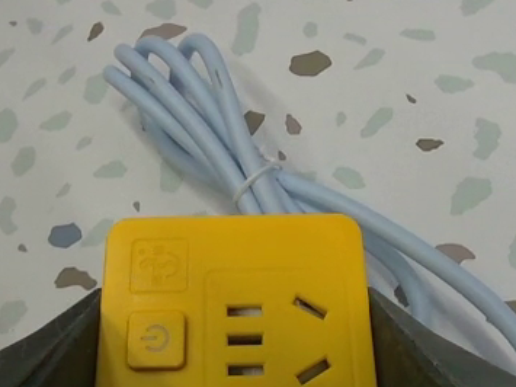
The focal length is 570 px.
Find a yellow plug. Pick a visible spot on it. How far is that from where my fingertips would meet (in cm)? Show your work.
Where the fingertips would meet: at (235, 301), depth ≈ 14.9 cm
Yellow plug: at (237, 362), depth ≈ 12.3 cm
Ahead = object depth − fingertip depth = 12.3 − 14.9 = -2.6 cm
Right of the fingertips ≈ 0.1 cm
Down from the fingertips ≈ 1.0 cm
Straight-line distance = √(ahead² + right² + down²) = √((-2.6)² + 0.1² + 1.0²) = 2.8 cm
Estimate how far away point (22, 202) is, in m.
0.265
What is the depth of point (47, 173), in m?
0.268
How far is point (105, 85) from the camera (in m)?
0.280
